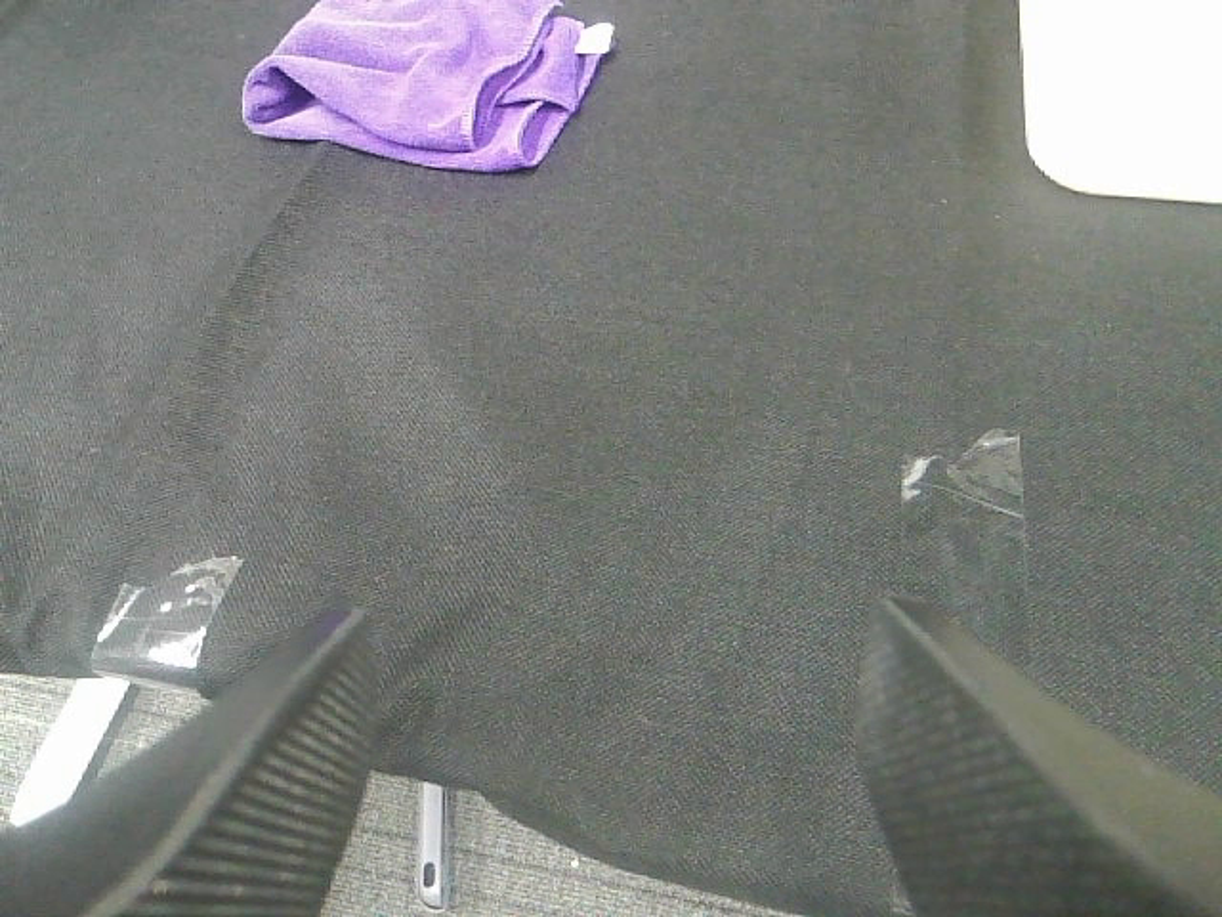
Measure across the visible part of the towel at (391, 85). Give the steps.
True span ≈ 18.1 cm
Edges: (245, 85), (589, 85)
Apparent span = 589 - 245 = 344 px
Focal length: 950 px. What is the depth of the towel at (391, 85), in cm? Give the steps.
Depth = focal length * true span / apparent span = 950 * 18.1 / 344 = 50.0 cm
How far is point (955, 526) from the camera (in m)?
0.354
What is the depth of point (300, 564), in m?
0.365
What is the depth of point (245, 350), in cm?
42.8
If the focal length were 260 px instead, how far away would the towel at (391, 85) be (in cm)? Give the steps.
Depth = focal length * true span / apparent span = 260 * 18.1 / 344 = 13.7 cm
